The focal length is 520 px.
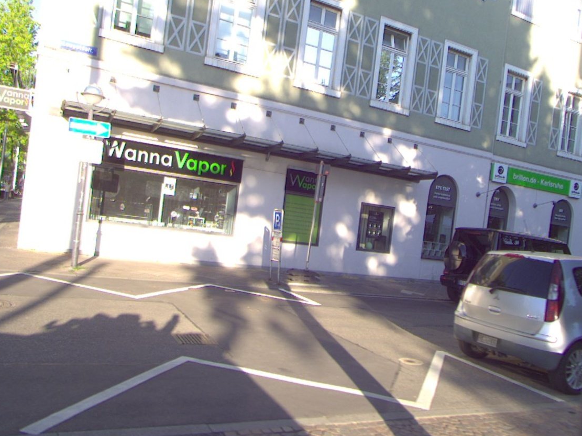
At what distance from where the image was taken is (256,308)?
9160 mm

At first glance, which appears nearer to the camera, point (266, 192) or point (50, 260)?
point (50, 260)

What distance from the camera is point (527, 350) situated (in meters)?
5.82

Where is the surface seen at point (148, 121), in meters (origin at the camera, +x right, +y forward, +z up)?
(-3.59, 13.09, 2.34)

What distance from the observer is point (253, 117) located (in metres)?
14.4

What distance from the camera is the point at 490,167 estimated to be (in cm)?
1820

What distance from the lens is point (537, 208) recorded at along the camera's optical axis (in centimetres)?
1959

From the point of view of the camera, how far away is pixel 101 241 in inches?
506

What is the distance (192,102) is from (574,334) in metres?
10.6

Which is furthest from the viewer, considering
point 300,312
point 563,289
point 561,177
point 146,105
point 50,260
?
point 561,177

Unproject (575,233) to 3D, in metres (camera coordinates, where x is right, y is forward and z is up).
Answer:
(11.38, 20.55, -0.59)

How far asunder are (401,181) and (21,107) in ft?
36.0

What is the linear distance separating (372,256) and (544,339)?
1053 centimetres

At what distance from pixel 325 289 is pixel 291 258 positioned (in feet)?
8.82

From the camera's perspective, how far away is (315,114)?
49.6 ft

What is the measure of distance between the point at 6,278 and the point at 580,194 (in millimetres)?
20104

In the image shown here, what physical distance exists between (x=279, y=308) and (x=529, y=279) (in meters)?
4.51

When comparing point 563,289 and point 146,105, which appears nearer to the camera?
point 563,289

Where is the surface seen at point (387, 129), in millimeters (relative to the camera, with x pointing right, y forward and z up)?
(3044, 16226, 2683)

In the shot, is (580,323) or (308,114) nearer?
(580,323)

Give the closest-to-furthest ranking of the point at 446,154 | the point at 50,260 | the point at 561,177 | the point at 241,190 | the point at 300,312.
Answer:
the point at 300,312, the point at 50,260, the point at 241,190, the point at 446,154, the point at 561,177

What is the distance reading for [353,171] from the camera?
15.8 m

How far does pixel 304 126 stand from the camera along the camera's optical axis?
592 inches
